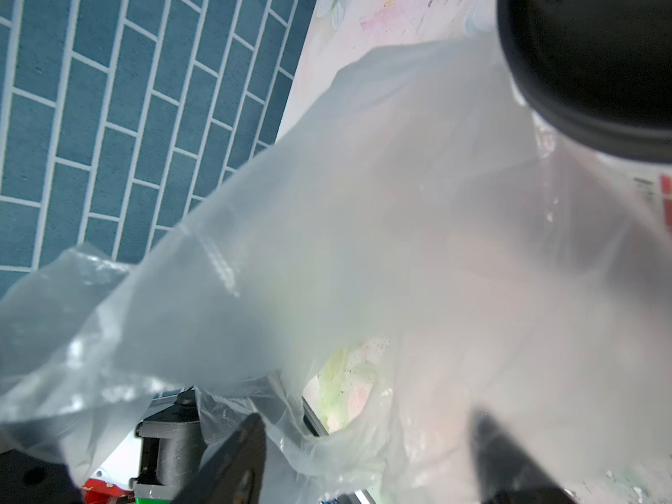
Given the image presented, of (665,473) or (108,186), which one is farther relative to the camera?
(108,186)

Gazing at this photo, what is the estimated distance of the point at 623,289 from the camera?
0.160 metres

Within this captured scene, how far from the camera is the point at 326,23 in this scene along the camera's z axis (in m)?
0.436

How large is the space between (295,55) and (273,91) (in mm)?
73

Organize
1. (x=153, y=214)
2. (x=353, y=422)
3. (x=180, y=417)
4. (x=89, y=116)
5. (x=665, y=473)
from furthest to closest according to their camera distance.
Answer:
(x=153, y=214)
(x=89, y=116)
(x=353, y=422)
(x=180, y=417)
(x=665, y=473)

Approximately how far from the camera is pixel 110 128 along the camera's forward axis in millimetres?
427

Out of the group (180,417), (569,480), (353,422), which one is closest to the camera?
(569,480)

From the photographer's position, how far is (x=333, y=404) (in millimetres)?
324

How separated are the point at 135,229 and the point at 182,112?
189 mm

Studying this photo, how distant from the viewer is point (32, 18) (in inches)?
14.09

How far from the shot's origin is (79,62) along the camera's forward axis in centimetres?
39.0

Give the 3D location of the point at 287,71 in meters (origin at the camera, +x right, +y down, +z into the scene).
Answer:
(-0.086, -0.308, 0.538)

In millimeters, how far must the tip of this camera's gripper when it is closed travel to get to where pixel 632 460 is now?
183

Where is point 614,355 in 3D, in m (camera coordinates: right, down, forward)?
(0.172, 0.059, 0.158)

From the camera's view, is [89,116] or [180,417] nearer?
[180,417]

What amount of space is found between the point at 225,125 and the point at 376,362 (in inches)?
17.51

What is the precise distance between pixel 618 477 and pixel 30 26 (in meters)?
0.658

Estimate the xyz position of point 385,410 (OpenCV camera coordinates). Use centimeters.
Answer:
(4.9, 14.4, 26.7)

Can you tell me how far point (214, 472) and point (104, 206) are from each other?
50.5cm

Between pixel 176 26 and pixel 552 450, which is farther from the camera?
pixel 176 26

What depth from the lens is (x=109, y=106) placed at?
0.419 m

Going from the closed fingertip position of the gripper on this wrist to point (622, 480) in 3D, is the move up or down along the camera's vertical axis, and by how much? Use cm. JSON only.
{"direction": "down", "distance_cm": 7.2}

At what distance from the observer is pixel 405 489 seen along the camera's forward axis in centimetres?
24.1

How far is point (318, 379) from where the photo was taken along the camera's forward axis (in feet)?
1.143

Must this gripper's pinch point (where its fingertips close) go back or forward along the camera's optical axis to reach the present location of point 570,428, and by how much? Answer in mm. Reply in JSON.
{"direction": "forward", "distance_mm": 75}

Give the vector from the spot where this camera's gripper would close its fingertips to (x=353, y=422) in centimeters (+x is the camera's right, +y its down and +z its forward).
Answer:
(1.1, 11.6, 20.3)

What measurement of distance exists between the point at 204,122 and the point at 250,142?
0.265 feet
